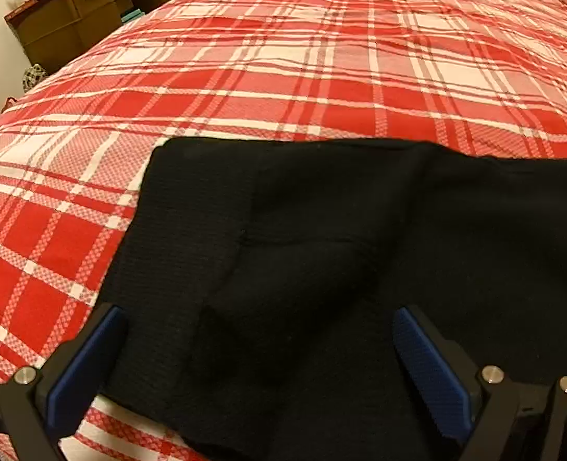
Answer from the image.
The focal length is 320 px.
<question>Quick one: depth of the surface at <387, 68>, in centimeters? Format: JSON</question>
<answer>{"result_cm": 22.7}</answer>
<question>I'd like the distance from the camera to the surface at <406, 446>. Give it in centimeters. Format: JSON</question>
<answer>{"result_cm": 7.6}</answer>
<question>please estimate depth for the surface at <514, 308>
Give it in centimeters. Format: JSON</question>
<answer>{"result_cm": 9.6}</answer>
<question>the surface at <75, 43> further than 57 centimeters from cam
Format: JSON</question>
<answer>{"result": true}</answer>
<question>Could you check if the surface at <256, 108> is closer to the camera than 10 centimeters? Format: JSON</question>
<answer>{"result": false}</answer>
